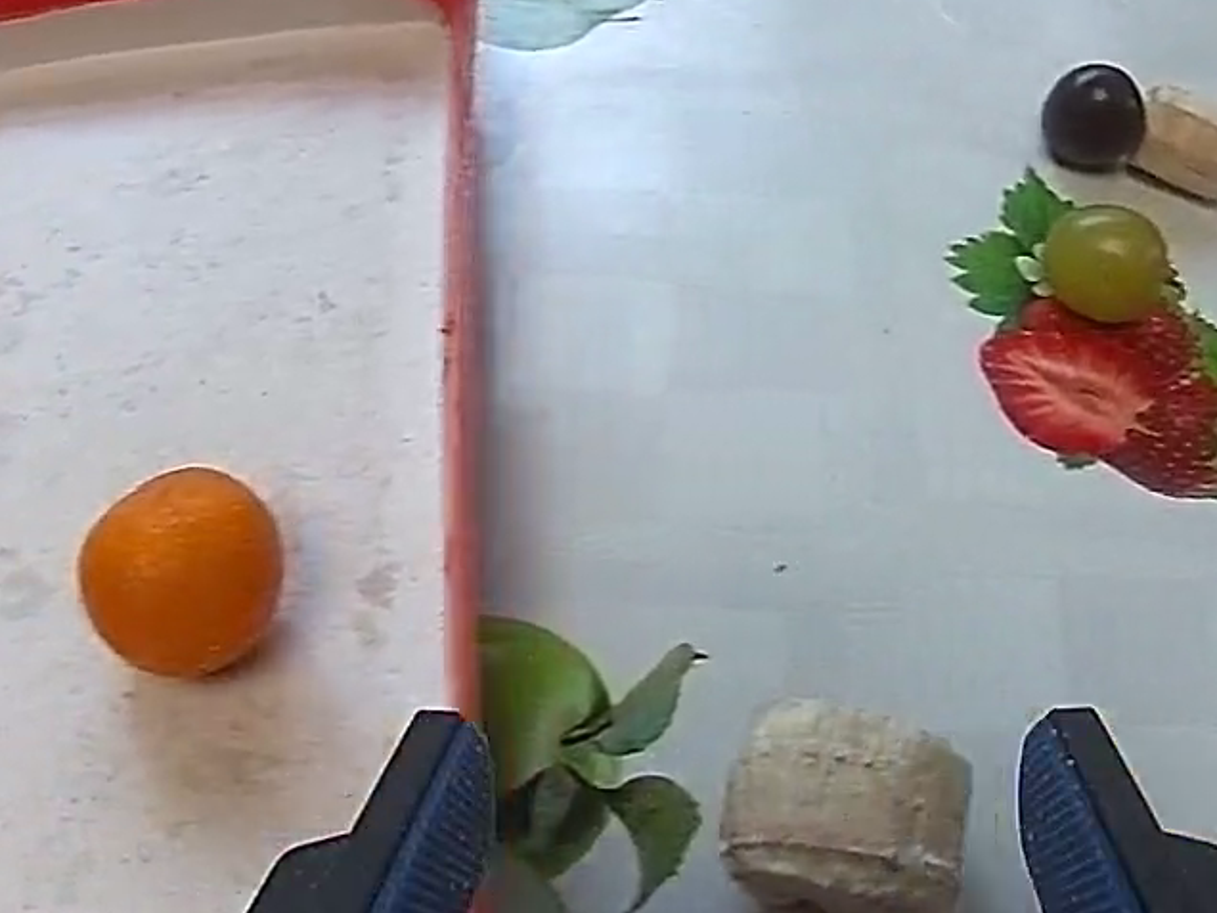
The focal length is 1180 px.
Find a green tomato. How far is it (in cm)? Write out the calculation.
Pixel: (1103, 249)
Endpoints: (1106, 205), (1106, 322)
Apparent size = 322 - 205 = 117 px
Physical size ≈ 2.5 cm
Depth = focal length · physical size / apparent size = 1180 · 2.5 / 117 = 25.2 cm
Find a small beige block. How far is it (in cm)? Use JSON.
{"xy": [1198, 146], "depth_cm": 27.2}
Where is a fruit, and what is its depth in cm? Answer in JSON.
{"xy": [178, 569], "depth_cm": 16.3}
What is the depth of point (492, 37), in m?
0.296
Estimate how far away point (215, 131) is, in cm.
26.0
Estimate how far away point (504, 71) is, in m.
0.287
